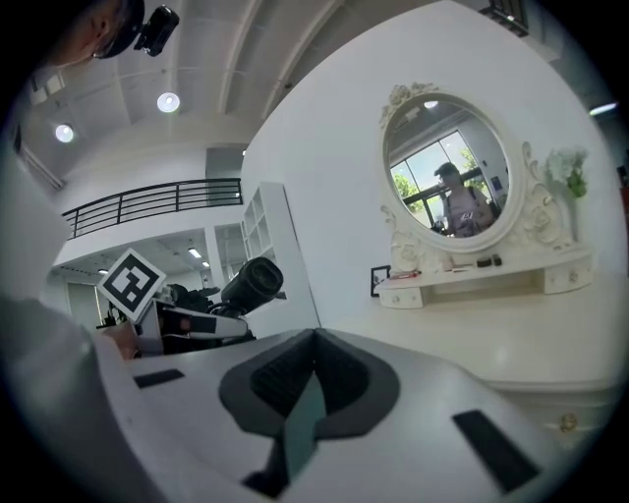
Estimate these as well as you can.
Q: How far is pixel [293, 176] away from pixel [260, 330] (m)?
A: That's roughly 1.35 m.
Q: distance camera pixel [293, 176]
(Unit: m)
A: Pixel [293, 176] sits about 1.26 m away.
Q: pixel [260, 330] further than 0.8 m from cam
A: Yes
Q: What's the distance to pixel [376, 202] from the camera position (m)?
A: Approximately 0.68 m.
